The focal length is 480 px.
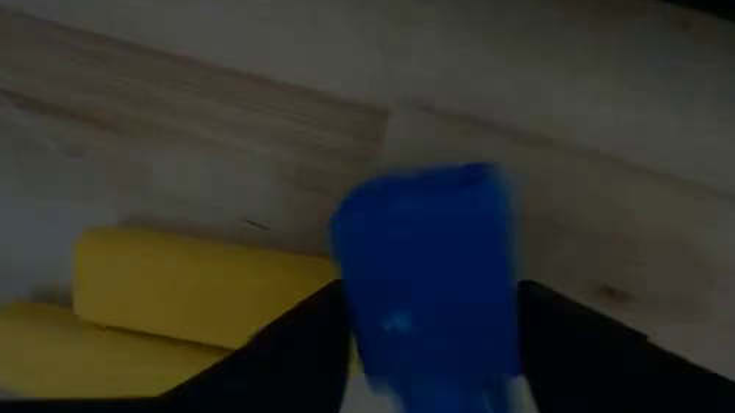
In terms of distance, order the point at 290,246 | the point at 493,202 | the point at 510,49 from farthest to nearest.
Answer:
1. the point at 290,246
2. the point at 510,49
3. the point at 493,202

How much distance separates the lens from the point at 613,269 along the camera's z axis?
0.362 feet

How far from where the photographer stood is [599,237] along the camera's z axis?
11.0cm

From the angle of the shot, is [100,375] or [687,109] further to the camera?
[100,375]

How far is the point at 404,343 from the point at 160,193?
0.079m

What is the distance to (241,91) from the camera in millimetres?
119

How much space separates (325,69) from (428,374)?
0.235ft

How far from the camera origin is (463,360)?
0.091 m

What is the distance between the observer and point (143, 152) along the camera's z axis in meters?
0.128

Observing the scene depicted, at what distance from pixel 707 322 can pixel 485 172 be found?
7.1 cm

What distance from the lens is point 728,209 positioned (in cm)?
10.2

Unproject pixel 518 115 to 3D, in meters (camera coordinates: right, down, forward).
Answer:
(0.034, -0.021, 0.107)

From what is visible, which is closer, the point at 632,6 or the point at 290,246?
the point at 632,6

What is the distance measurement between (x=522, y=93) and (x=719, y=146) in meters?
0.044

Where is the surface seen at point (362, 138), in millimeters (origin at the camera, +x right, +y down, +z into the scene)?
(-1, -16, 116)

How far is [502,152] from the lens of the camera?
11.0 cm

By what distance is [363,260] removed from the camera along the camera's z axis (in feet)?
0.294

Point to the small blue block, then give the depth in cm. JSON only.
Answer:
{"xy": [429, 296], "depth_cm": 8.8}
